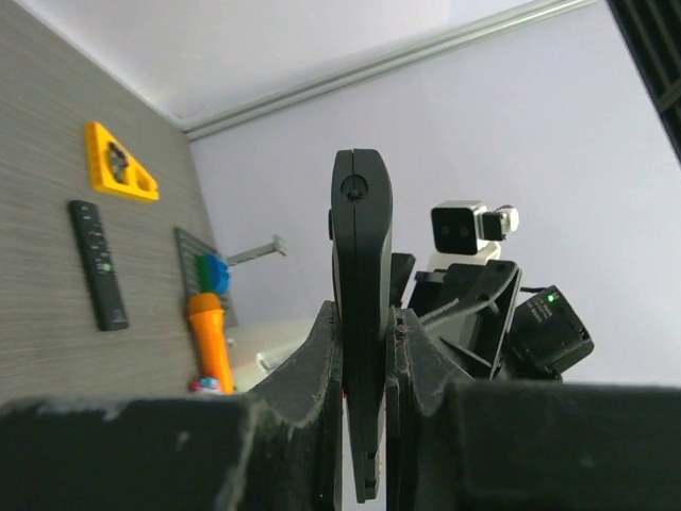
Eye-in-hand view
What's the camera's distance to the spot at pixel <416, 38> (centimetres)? About 92.7cm
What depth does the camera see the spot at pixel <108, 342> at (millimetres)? About 526mm
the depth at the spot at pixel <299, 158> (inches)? About 38.3in
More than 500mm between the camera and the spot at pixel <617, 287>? Yes
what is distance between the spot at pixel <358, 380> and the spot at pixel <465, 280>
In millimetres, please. About 239mm
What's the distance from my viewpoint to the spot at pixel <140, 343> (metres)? About 0.581m
